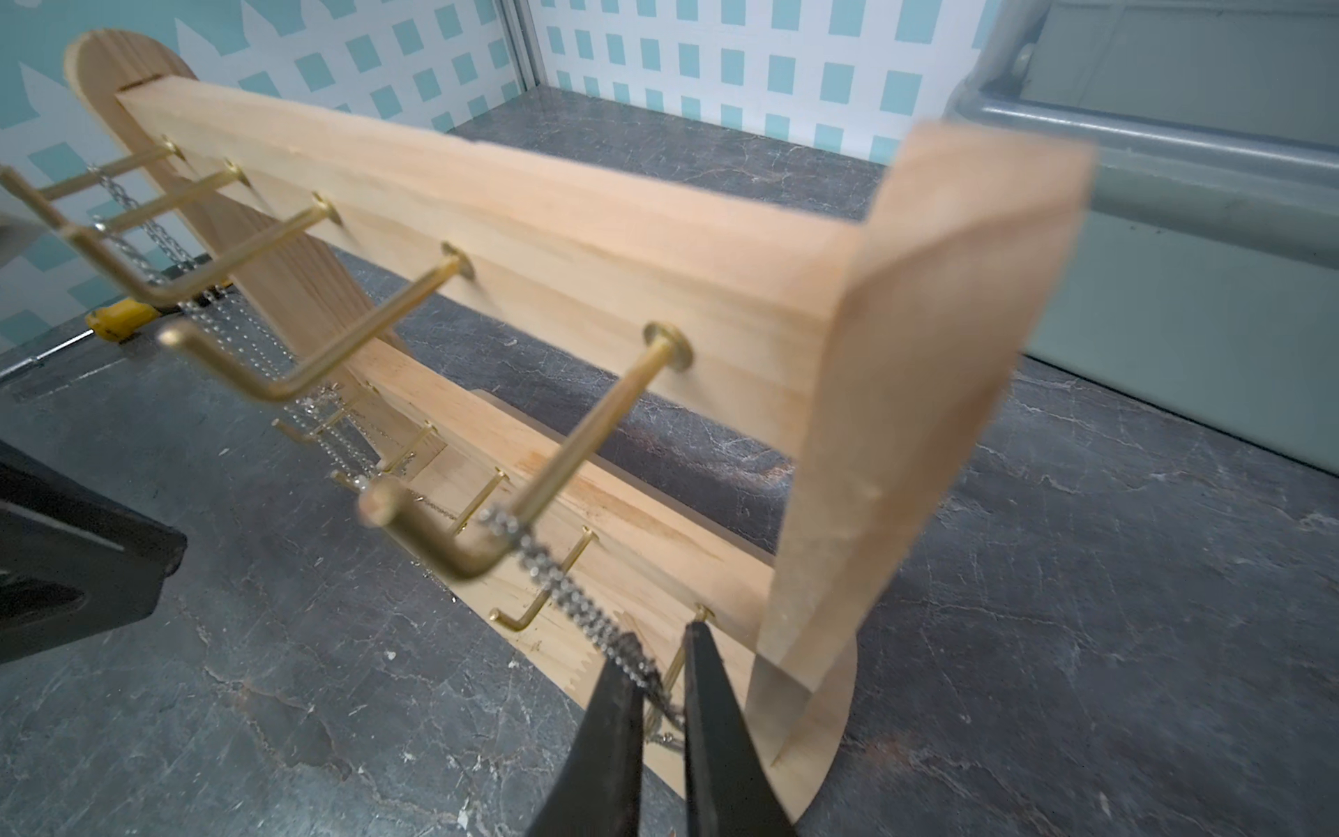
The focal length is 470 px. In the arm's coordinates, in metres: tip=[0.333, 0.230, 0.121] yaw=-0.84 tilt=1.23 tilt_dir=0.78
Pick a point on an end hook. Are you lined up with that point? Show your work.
End hook: pixel (579, 434)
Spot straight below the gripper: (661, 672)
Offset right in the image ≈ -0.002 m
Offset up in the image ≈ 0.004 m
Image right, in the arm's axes = (cos(yaw), sin(yaw)) = (cos(-0.84), sin(-0.84)) = (0.667, -0.745)
Image up, in the arm's axes = (-sin(yaw), cos(yaw)) = (0.745, 0.667)
Move = offset right × image right + offset up × image up = -0.002 × (0.667, -0.745) + 0.004 × (0.745, 0.667) = (0.002, 0.004) m
New position = tip + move = (0.333, 0.230) + (0.002, 0.004) = (0.335, 0.234) m
Distance to move = √(0.002² + 0.004²) = 0.004 m
Lined up (within 0.02 m)? 0.004 < 0.02, so yes
